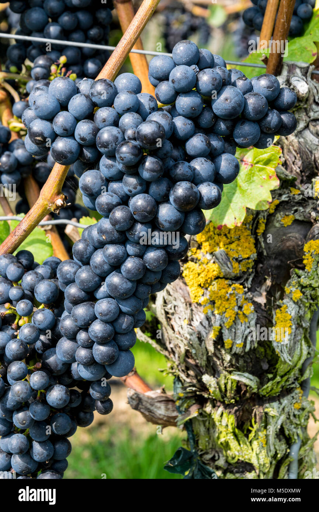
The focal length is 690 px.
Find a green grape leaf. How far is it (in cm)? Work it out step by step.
Pixel: (248, 187)
Endpoints: (220, 224), (276, 146)
Apparent size = √((276 − 220)² + (224 − 146)²) = 96 px
True size ≈ 6.0 cm
Distance = focal length × true size ÷ apparent size = 690 × 6.0 ÷ 96 = 43.1 cm
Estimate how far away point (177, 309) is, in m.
0.466
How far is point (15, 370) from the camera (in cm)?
36.7
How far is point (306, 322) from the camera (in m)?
0.462
